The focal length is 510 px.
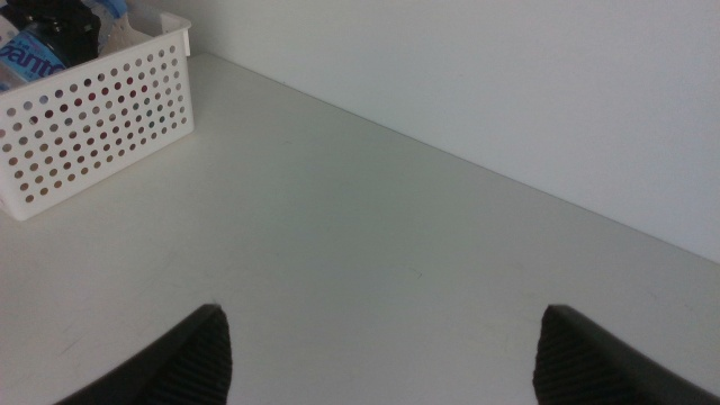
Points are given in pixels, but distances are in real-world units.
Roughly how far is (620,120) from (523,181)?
13.9 centimetres

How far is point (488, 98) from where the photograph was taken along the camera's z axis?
0.596m

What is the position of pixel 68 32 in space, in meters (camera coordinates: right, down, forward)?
(-0.293, -0.170, 0.513)

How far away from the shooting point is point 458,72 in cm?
60.1

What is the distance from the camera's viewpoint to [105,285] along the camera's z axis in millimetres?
479

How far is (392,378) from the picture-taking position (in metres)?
0.417

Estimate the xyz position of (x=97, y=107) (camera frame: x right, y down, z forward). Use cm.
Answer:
(-27.6, -9.9, 53.8)

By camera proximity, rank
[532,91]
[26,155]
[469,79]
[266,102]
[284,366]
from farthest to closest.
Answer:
[266,102] → [469,79] → [532,91] → [26,155] → [284,366]

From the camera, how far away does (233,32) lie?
0.803 meters

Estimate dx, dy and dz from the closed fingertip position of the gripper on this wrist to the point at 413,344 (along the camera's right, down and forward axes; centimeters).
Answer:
(4.0, 9.3, 32.4)

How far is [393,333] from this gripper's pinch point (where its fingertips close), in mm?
344

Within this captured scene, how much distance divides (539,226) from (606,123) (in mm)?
129

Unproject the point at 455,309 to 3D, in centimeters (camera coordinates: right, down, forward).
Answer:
(8.8, 10.1, 47.4)

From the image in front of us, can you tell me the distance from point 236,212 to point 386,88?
26.3 cm

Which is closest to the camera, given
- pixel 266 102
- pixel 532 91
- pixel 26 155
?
pixel 26 155

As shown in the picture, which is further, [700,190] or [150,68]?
[150,68]

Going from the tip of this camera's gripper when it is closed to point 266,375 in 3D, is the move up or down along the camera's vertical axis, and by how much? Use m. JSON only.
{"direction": "down", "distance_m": 0.109}

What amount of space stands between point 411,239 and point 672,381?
1.518 feet

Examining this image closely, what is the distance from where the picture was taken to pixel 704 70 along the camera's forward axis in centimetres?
45.3

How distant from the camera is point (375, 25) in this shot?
63.4 cm

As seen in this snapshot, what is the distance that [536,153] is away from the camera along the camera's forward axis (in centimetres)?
60.0

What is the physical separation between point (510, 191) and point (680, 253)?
0.612 ft

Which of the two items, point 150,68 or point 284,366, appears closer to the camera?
point 284,366

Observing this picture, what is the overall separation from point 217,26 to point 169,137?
26.1 cm

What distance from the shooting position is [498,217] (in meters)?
0.578

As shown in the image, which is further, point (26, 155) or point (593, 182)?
point (593, 182)

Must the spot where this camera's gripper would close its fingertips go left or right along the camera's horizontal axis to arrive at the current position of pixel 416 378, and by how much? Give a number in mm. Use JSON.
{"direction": "right", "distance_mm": 40}
